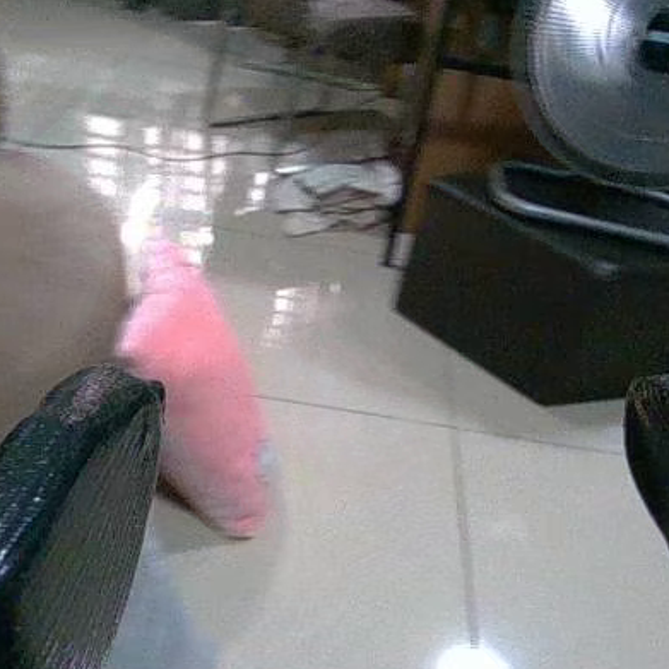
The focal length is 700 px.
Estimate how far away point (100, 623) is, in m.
0.080
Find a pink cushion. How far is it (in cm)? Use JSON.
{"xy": [178, 341], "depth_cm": 78.9}
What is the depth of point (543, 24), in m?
1.074
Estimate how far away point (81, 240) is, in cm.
80.4
